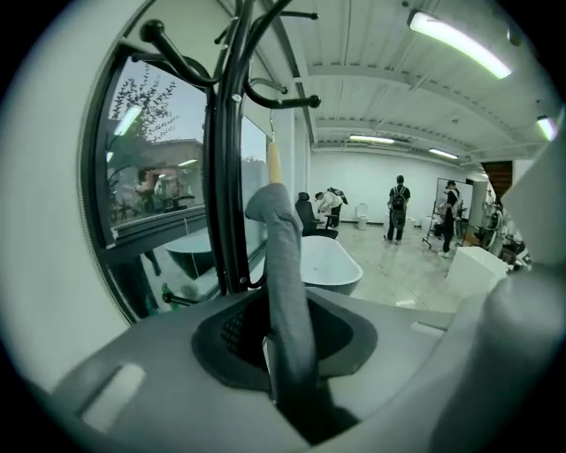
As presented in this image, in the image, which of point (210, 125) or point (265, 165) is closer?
point (210, 125)

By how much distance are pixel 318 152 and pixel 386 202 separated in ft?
8.839

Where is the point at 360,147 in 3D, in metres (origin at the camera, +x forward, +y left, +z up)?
(3.355, -2.331, 2.366)

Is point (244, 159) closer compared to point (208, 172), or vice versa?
point (208, 172)

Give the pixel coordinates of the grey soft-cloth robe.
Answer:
[283, 256]

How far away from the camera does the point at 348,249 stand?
8.400 ft

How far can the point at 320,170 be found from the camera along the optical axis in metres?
3.991

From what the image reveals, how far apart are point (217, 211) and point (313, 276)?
1717 mm

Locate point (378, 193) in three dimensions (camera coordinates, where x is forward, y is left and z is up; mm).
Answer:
(3641, -3040, 1028)

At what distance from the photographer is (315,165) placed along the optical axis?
3997mm

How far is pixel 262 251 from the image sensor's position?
1.615 meters

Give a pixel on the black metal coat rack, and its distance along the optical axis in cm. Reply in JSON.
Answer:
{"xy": [231, 177], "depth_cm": 16.4}

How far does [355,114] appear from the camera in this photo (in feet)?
6.990

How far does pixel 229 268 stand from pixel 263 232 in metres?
1.589

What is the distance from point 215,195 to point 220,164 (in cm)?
4.1

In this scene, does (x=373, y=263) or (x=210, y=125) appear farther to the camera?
(x=373, y=263)

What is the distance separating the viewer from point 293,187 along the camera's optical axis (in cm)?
158.7

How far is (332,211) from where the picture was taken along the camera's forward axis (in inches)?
146.94

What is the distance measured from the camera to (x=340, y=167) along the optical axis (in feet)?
12.457
